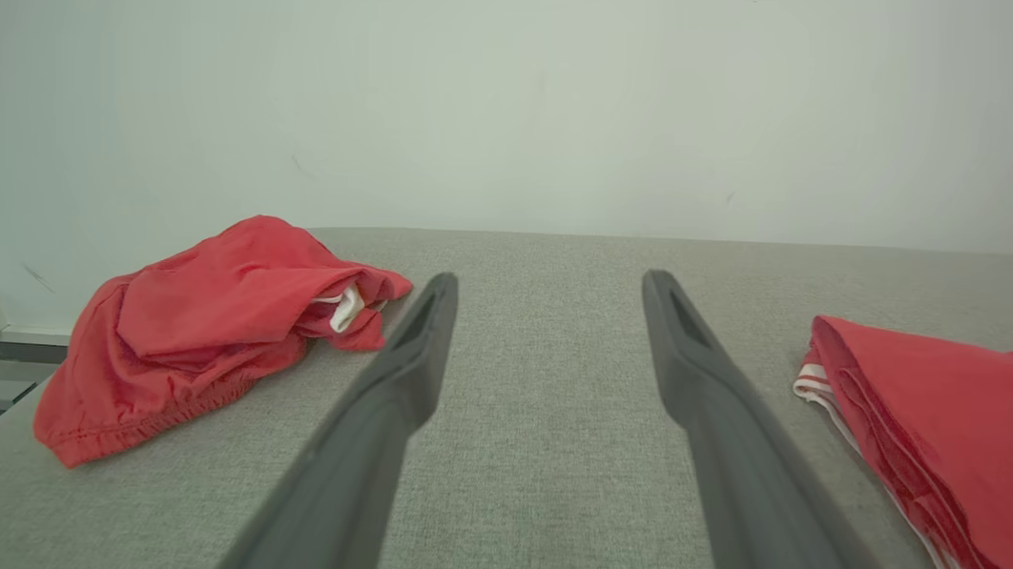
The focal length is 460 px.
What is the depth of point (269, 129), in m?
0.593
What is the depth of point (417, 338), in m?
0.088
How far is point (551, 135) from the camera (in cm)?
59.8
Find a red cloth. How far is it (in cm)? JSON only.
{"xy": [194, 326], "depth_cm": 24.7}
